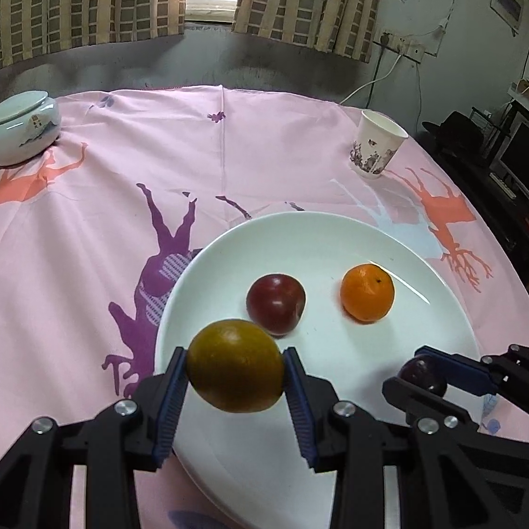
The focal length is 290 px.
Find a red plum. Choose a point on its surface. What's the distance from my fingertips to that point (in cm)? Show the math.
Where the fingertips would meet: at (233, 355), depth ≈ 13.1 cm
Red plum: at (275, 302), depth ≈ 17.7 cm
Forward = object depth − fingertip depth = 17.7 − 13.1 = 4.6 cm
Right of the fingertips ≈ 2.6 cm
Down from the fingertips ≈ -2.1 cm
Total distance = √(forward² + right² + down²) = √(4.6² + 2.6² + (-2.1)²) = 5.7 cm
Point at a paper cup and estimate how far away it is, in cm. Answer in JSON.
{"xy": [377, 145], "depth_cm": 31.4}
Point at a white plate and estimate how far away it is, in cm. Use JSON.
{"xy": [328, 236], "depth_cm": 24.3}
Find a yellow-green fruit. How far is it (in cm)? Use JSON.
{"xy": [234, 365], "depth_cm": 10.2}
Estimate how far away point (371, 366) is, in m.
0.193
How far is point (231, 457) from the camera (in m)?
0.145
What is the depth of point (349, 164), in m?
0.365
